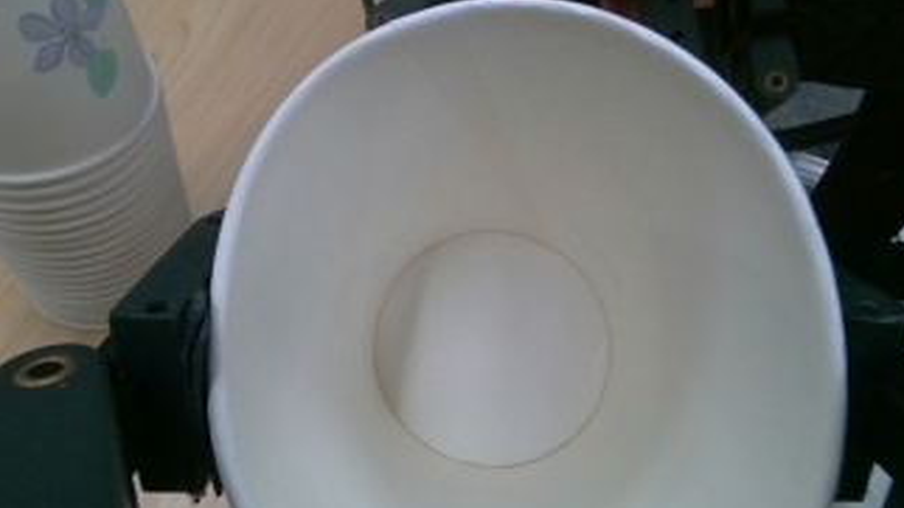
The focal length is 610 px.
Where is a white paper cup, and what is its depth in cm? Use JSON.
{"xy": [526, 380], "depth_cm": 11.5}
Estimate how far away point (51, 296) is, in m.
0.229
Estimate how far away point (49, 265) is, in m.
0.210
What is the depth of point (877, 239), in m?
0.297
